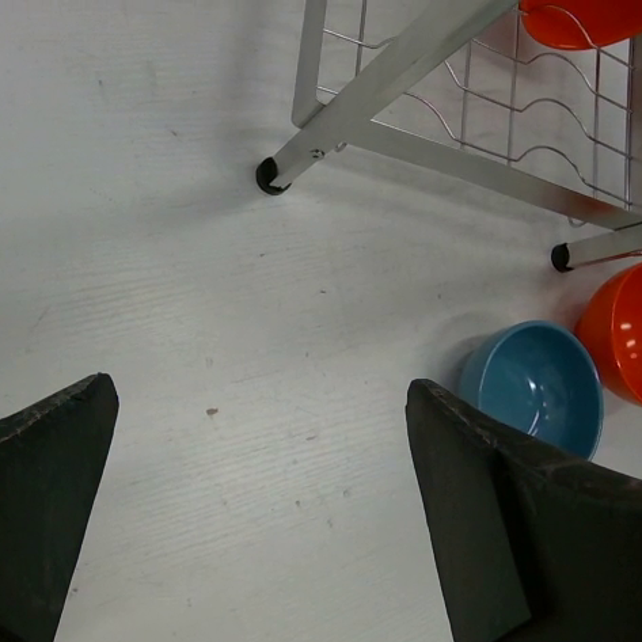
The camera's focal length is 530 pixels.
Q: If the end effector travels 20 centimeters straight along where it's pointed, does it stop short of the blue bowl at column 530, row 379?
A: no
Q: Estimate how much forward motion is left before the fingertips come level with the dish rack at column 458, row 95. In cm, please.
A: 31.6 centimeters forward.
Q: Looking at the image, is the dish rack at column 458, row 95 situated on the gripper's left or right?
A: For the dish rack at column 458, row 95, it's right.
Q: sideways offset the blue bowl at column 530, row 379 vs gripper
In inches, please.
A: 7.7 inches right.
